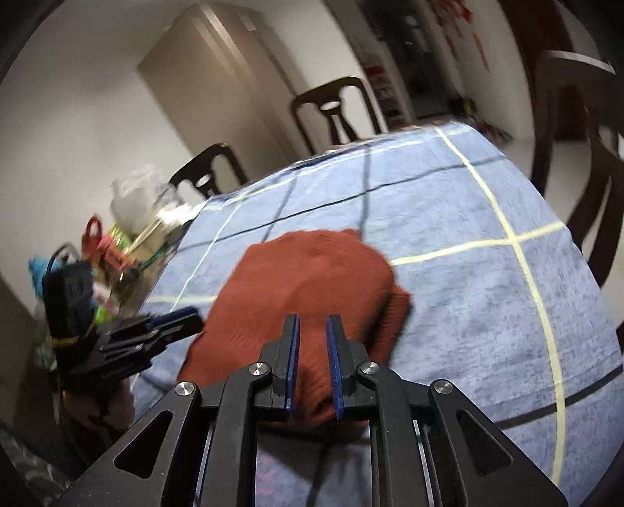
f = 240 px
[request] Identify whichever of the spot at pixel 167,117 and the spot at pixel 393,337 lies farther from the camera.
[reply] The spot at pixel 167,117.
[request] What distance separates the spot at pixel 289,63 from the camera in metres?
[reply] About 1.340 m.
[request] Any idea how far the spot at pixel 122,237 is from the spot at pixel 167,117 in metres?
[reply] About 0.817 m.
[request] Is the distance from the camera to the spot at pixel 275,466 greater than the distance to the spot at pixel 122,237? Return a boolean.
[reply] False
[request] depth from camera for the spot at pixel 442,256
Answer in metres.
[reply] About 0.194 m.
[request] What depth does the camera see the spot at pixel 157,318 at in metres?
[reply] About 0.209 m.
